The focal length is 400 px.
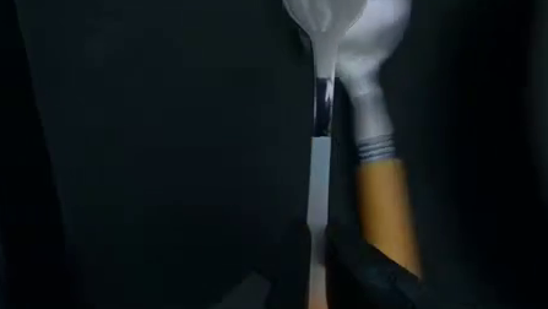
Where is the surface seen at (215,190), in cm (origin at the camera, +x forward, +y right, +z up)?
(14.0, -2.1, -1.3)

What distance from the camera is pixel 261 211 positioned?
0.14 m

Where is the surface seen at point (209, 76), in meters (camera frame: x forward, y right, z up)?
(0.144, -0.023, 0.028)

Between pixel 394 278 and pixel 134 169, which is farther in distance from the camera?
pixel 134 169

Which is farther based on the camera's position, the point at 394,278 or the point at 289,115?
the point at 289,115

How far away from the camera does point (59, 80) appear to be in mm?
132

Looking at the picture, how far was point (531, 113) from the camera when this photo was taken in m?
0.17

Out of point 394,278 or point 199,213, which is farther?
point 199,213

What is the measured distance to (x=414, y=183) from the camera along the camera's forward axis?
157mm

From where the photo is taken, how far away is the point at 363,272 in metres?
0.07

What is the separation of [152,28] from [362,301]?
11.6 centimetres

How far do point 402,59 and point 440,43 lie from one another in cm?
2.0

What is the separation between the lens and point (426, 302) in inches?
2.44

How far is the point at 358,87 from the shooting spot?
14.3 cm

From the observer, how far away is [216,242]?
13.8 cm

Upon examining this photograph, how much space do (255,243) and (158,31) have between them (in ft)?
0.27

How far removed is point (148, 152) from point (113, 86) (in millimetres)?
25

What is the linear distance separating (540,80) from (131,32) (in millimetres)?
175

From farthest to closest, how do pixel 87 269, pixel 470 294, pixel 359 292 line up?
pixel 470 294 → pixel 87 269 → pixel 359 292

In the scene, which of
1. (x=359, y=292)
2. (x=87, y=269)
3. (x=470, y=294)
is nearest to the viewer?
(x=359, y=292)

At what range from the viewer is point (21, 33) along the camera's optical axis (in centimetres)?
13.1

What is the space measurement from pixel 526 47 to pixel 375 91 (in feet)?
0.29

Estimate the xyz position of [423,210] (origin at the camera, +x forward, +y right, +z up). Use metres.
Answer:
(0.157, 0.060, -0.023)
